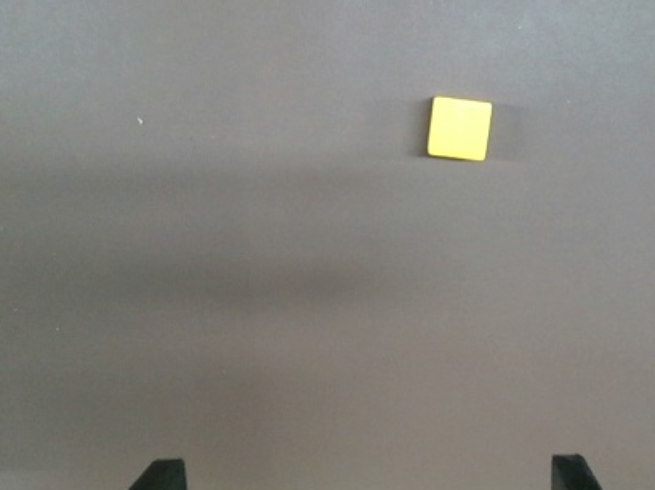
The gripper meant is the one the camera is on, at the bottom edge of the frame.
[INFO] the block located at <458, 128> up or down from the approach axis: Up
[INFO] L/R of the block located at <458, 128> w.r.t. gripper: Right
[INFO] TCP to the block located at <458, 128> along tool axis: 38 cm
